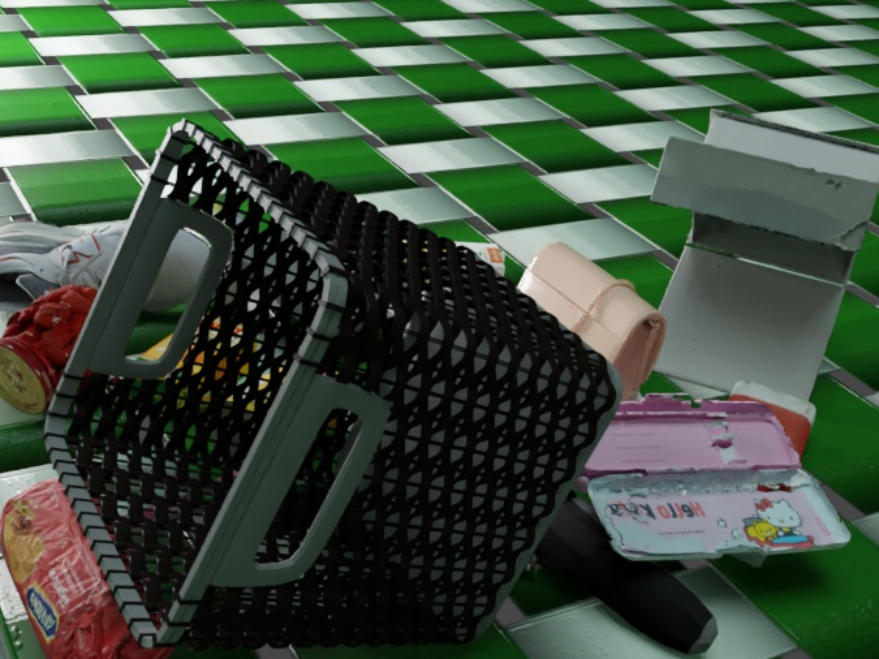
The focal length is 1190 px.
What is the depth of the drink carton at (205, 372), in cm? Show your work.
Edge pixels: (139, 355), (253, 355)
Physical size across the line of sight ~ 10.0 cm
Apparent size = 253 - 139 = 114 px
Depth = focal length * physical size / apparent size = 1190 * 10.0 / 114 = 104.4 cm
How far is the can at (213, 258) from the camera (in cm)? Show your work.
Edge pixels: (193, 205), (206, 304)
Physical size across the line of sight ~ 10.2 cm
Apparent size = sqrt((206 - 193)**2 + (304 - 205)**2) = 100 px
Depth = focal length * physical size / apparent size = 1190 * 10.2 / 100 = 121.4 cm
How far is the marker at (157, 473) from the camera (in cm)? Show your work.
Edge pixels: (77, 471), (235, 471)
Physical size across the line of sight ~ 12.0 cm
Apparent size = 235 - 77 = 158 px
Depth = focal length * physical size / apparent size = 1190 * 12.0 / 158 = 90.4 cm
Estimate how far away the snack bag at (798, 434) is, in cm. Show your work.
Edge pixels: (796, 397), (739, 560)
Physical size across the line of sight ~ 14.4 cm
Apparent size = sqrt((796 - 739)**2 + (560 - 397)**2) = 173 px
Depth = focal length * physical size / apparent size = 1190 * 14.4 / 173 = 99.1 cm
